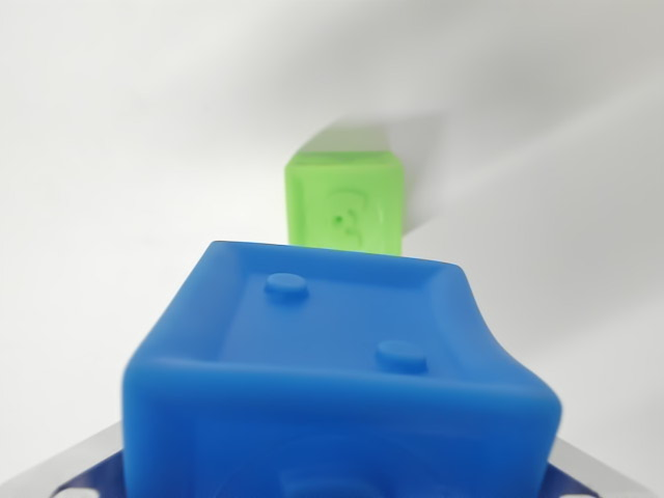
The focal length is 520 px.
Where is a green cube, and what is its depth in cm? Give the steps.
Position in the image: (344, 196)
Endpoints: (287, 203), (403, 203)
Span in the image = 403 − 287 = 116 px
Real span ≈ 5.3 cm
Distance from the camera = focal length × real span ÷ span in the image = 520 × 5.3 ÷ 116 = 23.8 cm
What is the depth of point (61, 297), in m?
0.312
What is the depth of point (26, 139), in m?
0.284
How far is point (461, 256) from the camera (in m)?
0.303
